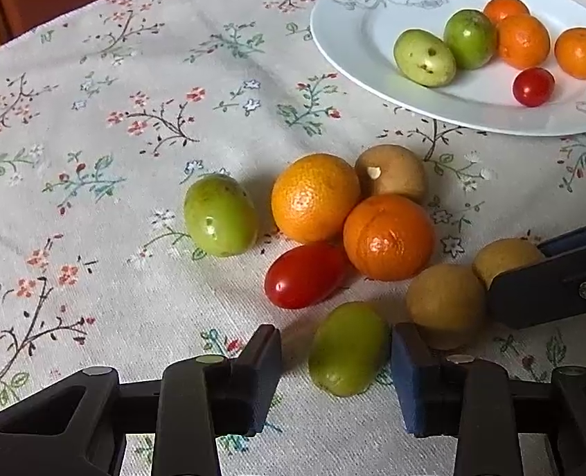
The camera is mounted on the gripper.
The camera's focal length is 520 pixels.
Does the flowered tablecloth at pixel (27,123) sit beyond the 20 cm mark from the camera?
yes
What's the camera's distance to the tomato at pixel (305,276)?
In this image, the depth of the tomato at pixel (305,276) is roughly 17.4 cm.
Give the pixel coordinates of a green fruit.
(347,348)
